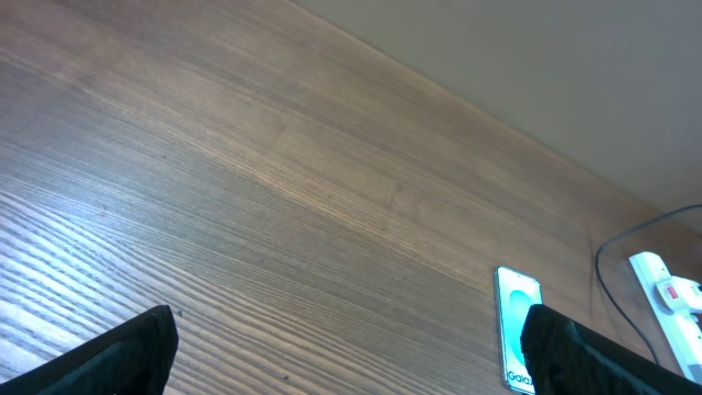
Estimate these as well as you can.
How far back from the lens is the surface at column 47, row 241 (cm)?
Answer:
roughly 28.2 centimeters
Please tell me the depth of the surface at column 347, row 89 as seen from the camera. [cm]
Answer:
roughly 54.2 centimeters
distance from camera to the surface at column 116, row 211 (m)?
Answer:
roughly 0.315 meters
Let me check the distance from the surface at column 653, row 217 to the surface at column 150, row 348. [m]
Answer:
roughly 0.918 meters
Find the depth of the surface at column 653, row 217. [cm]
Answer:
roughly 71.8 centimeters
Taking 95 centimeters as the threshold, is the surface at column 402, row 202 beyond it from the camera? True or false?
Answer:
false
